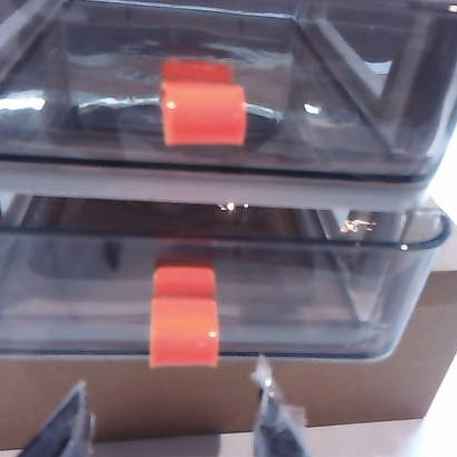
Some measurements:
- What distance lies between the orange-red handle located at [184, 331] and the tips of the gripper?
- 1.2 inches.
